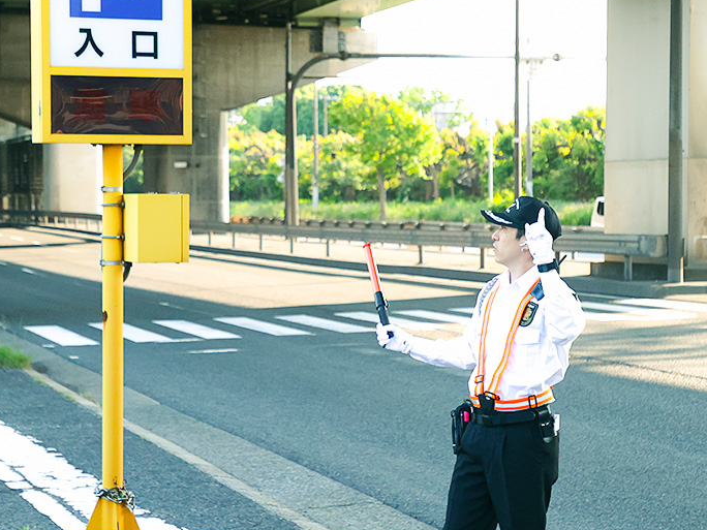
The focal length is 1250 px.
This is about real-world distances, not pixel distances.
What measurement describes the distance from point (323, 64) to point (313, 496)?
4785cm

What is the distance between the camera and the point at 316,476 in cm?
841

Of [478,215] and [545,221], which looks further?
[478,215]

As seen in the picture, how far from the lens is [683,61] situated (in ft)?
78.0

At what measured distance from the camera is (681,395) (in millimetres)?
11587

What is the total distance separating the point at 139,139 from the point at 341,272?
78.8 feet

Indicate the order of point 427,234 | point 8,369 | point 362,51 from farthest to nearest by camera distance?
point 362,51
point 427,234
point 8,369

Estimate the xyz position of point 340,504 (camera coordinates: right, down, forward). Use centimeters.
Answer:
(-8, 147, 764)

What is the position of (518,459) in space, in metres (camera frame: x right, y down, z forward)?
(0.59, 0.70, 4.50)

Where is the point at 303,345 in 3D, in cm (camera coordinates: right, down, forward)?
(-63, 101, 1558)

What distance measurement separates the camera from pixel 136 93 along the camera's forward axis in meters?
6.00

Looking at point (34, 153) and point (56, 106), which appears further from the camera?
point (34, 153)

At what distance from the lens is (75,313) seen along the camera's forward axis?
2026 centimetres

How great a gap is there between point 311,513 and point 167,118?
2663mm

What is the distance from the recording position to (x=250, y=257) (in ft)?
121

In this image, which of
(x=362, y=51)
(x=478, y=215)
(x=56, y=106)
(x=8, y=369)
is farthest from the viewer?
(x=478, y=215)

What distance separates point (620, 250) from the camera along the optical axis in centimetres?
2370

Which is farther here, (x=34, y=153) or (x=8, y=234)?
(x=34, y=153)

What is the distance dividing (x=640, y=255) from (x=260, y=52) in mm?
31009

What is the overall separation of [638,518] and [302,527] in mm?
1989

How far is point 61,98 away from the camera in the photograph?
19.3ft

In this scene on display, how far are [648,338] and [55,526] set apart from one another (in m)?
10.6

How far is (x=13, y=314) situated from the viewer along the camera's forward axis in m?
20.0
